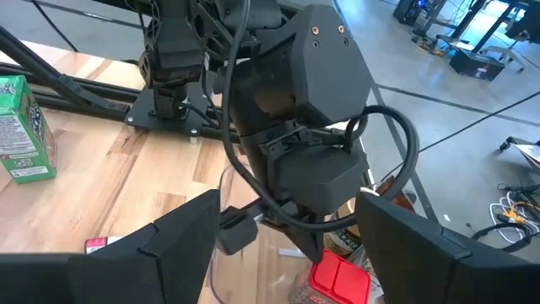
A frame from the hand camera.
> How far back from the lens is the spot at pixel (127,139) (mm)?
458 millimetres
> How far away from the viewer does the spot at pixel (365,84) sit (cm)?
19.0 centimetres
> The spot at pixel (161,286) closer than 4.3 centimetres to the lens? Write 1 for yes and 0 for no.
0
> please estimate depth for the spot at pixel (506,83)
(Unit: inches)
140.6 inches
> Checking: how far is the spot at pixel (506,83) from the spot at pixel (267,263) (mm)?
4614 millimetres
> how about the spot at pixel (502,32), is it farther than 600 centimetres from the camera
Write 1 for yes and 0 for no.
0
